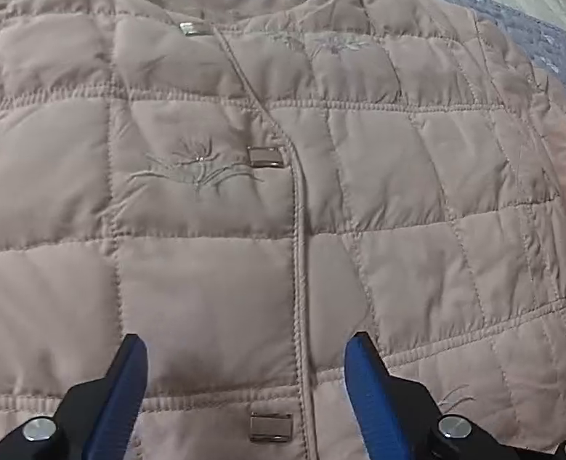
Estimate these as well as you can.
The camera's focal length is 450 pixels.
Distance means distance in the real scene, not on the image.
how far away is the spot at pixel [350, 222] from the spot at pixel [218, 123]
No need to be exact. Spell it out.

sixty-seven millimetres

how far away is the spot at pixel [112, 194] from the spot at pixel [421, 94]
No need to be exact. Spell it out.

one hundred seventy-three millimetres

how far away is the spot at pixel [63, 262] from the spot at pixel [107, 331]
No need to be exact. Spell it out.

twenty-eight millimetres

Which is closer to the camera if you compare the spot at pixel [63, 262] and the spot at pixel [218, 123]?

the spot at pixel [63, 262]

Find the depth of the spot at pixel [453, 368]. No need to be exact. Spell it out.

one hundred sixty millimetres

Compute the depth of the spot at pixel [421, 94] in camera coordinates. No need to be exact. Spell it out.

two hundred thirty-four millimetres

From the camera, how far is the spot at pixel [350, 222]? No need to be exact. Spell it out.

one hundred seventy-six millimetres

